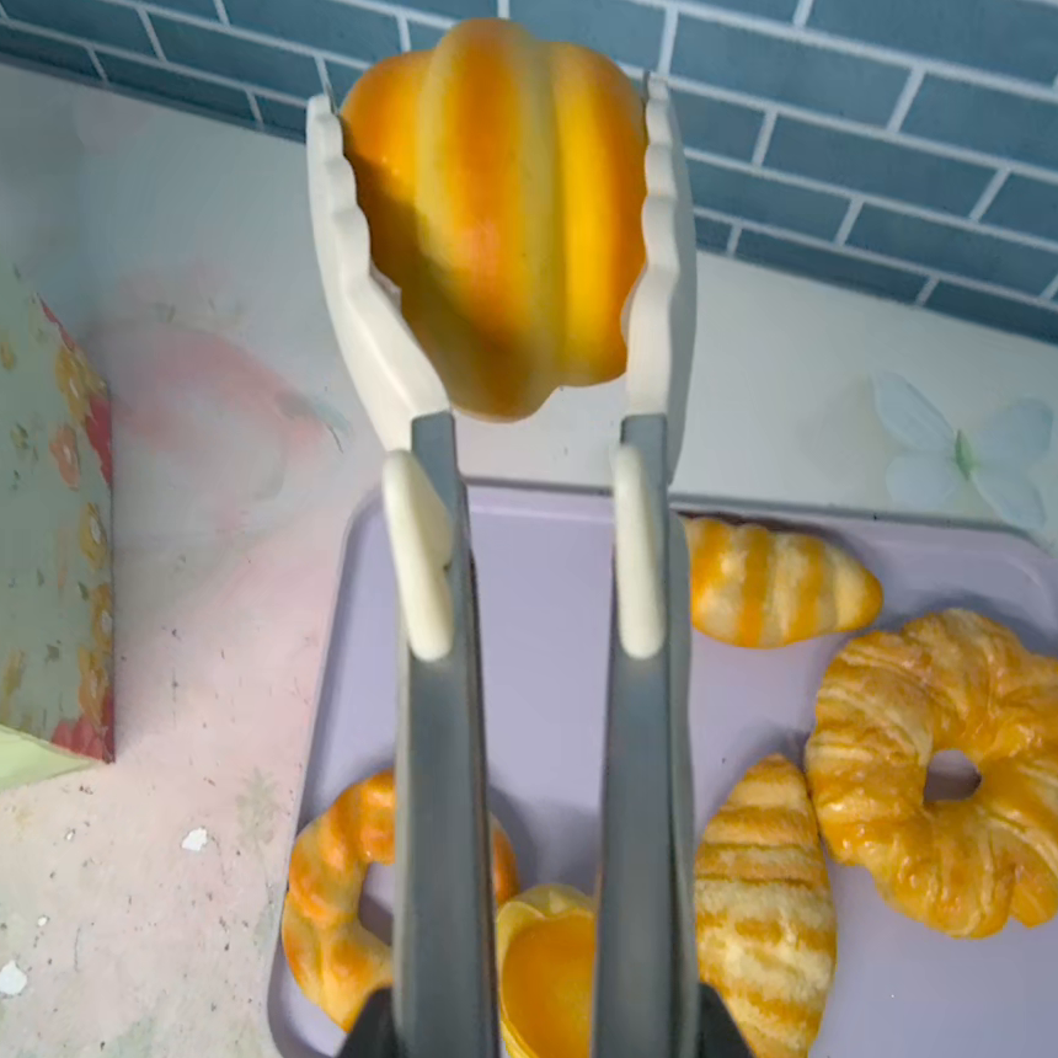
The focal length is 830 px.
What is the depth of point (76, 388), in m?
0.44
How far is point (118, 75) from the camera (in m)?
0.59
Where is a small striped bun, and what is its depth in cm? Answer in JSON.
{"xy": [785, 588], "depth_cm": 40.6}
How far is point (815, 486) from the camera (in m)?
0.47
